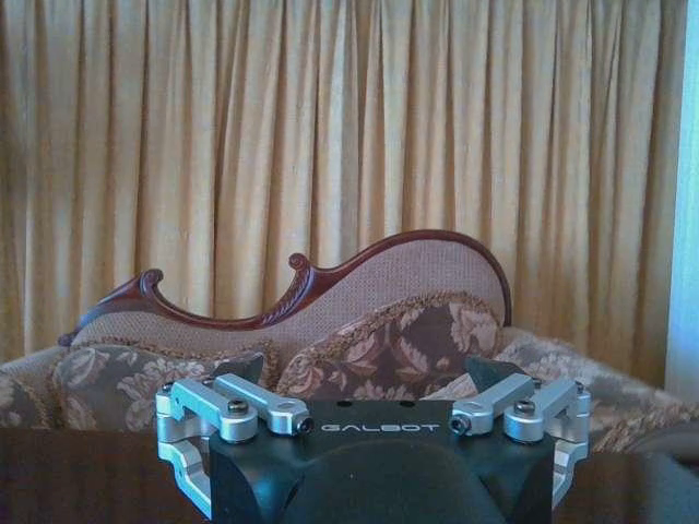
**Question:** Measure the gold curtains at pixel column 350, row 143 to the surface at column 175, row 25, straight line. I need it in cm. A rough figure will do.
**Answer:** ~105 centimeters

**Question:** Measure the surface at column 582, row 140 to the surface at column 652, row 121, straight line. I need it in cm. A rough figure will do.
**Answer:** ~37 centimeters

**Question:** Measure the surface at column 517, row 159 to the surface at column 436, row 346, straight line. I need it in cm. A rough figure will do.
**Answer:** ~127 centimeters

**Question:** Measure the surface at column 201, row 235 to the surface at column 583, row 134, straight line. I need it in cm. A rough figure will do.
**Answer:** ~198 centimeters

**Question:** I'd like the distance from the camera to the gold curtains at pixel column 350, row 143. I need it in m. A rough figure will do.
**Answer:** ~2.13 meters

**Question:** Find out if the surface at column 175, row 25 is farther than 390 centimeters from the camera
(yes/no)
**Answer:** no

